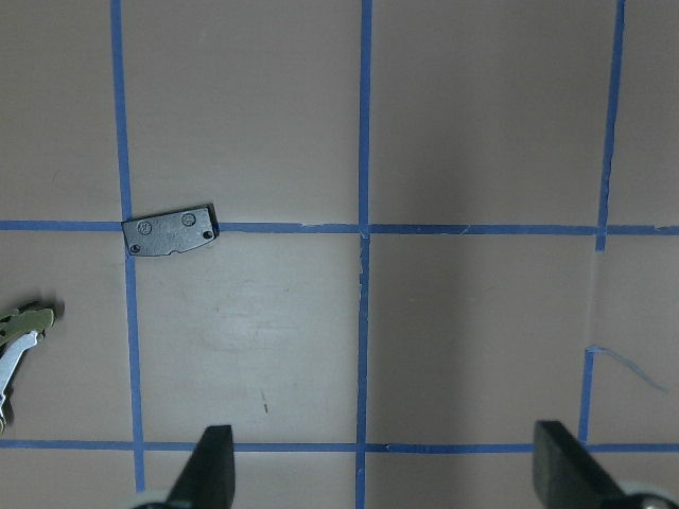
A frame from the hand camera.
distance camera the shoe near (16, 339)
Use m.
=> 0.504 m
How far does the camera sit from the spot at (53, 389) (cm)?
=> 52.6 cm
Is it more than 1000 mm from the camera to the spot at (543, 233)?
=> No
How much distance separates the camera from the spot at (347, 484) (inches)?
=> 21.4 in
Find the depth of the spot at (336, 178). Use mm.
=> 494 mm
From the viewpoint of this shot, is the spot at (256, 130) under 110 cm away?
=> Yes
